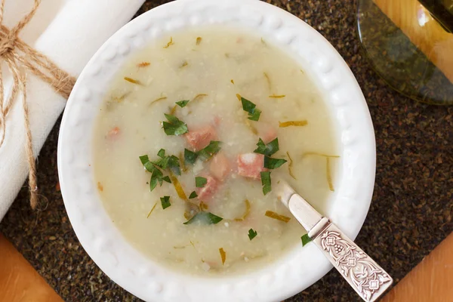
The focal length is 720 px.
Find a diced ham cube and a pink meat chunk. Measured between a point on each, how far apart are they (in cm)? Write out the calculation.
Diced ham cube: at (251, 165), depth: about 43.8 cm
Pink meat chunk: at (201, 137), depth: about 43.8 cm
Difference in the image plane: about 3.5 cm
Depth difference = 43.8 - 43.8 = 0.0 cm
Distance = sqrt(difference in the image plane^2 + depth difference^2) = sqrt(3.5^2 + 0.0^2) = 3.5 cm
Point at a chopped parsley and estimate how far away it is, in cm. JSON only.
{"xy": [204, 218], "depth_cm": 44.4}
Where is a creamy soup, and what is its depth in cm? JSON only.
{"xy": [211, 149], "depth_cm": 44.0}
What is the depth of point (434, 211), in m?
0.491
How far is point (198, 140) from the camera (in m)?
0.439
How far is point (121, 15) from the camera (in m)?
0.476
